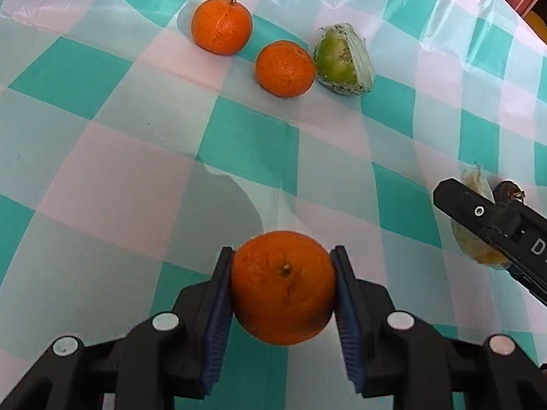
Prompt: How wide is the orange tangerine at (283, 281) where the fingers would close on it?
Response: About 0.032 m

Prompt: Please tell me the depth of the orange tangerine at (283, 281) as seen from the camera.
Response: About 0.096 m

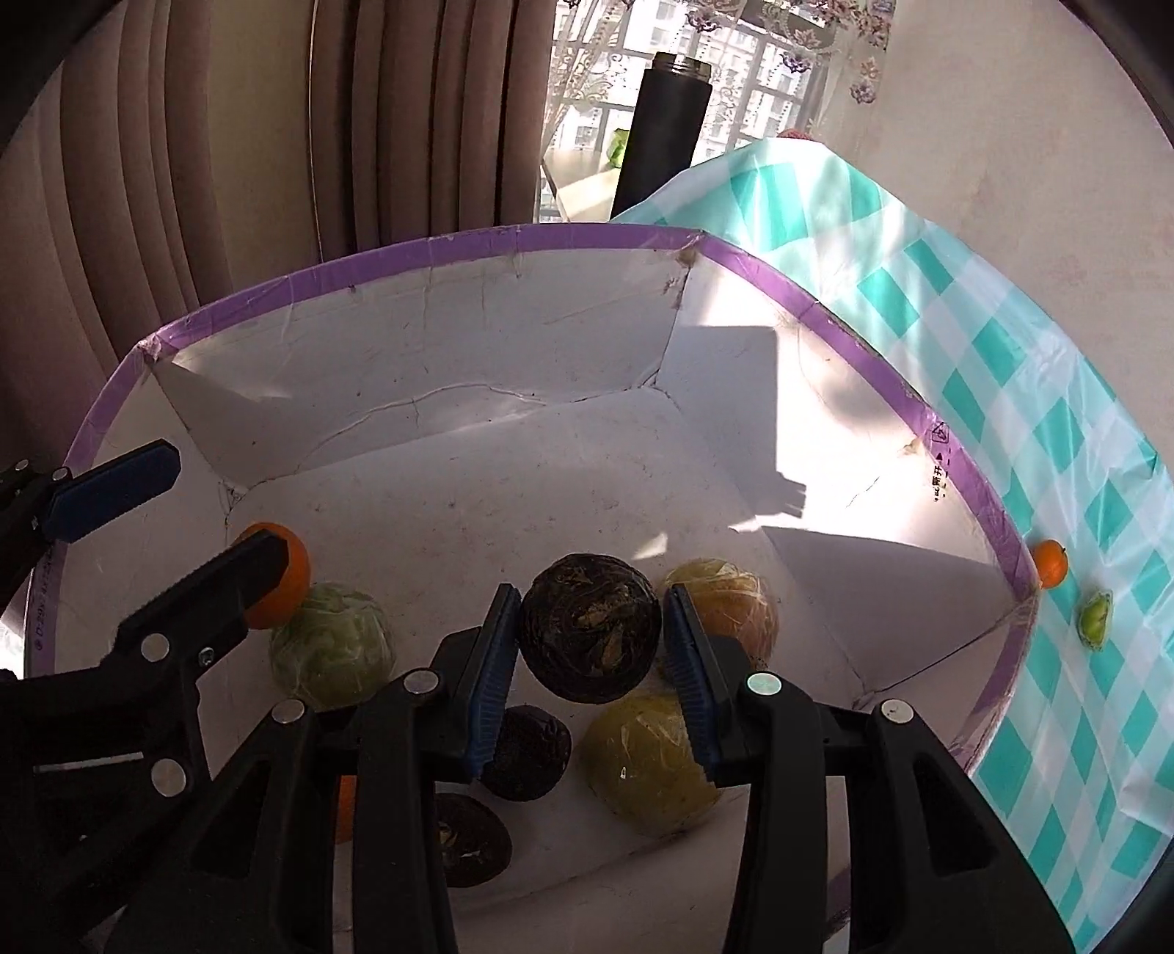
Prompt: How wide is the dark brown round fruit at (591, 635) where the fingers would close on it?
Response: About 0.035 m

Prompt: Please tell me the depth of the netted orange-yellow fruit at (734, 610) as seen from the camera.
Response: About 0.177 m

